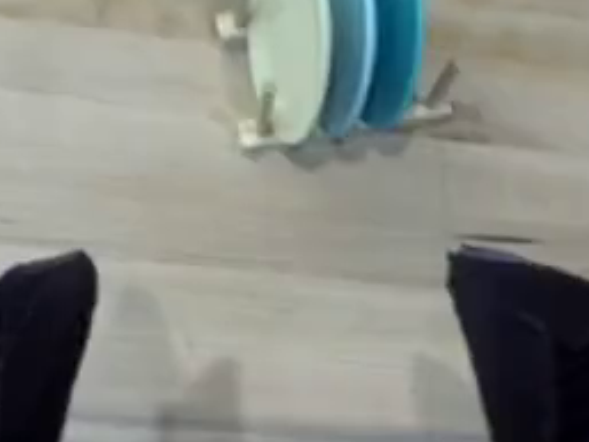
(1) From the camera, how far is the spot at pixel (101, 349)?
[A] 11 inches
[B] 18 inches
Solution: [B] 18 inches
(2) Find the distance between the spot at pixel (122, 362) and the camera.
[A] 18 inches
[B] 7 inches
[C] 29 inches
[D] 11 inches
Solution: [A] 18 inches
(3) Find the depth of the spot at pixel (106, 399).
[A] 17 inches
[B] 8 inches
[C] 4 inches
Solution: [A] 17 inches
